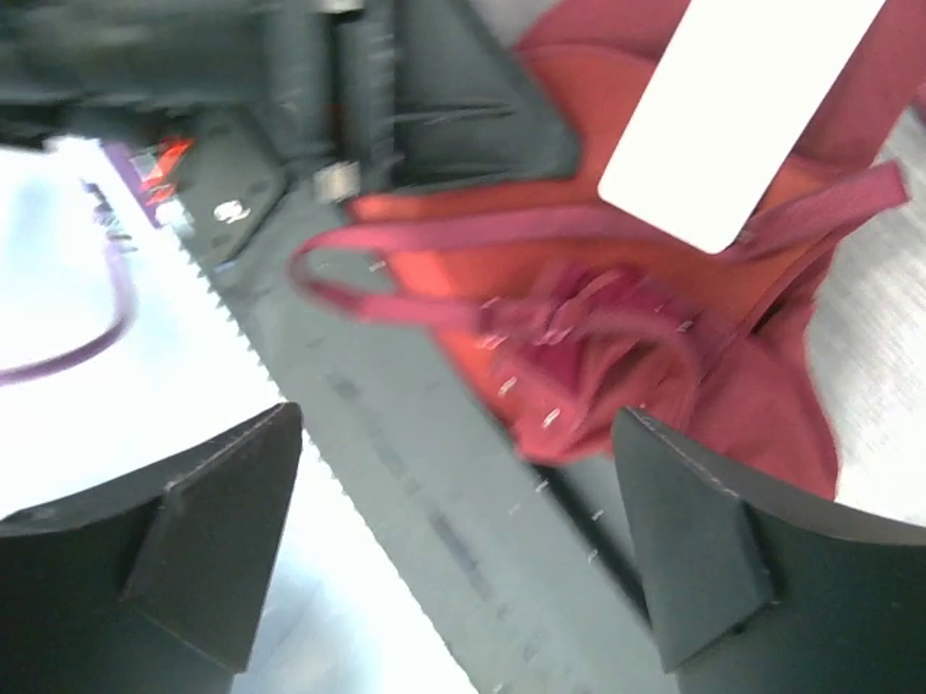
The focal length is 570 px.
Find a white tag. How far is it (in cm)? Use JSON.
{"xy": [747, 71], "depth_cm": 16.0}
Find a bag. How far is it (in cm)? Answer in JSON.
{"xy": [586, 317], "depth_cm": 16.9}
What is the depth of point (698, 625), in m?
0.094
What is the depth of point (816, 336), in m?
0.199
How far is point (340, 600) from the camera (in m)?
0.327
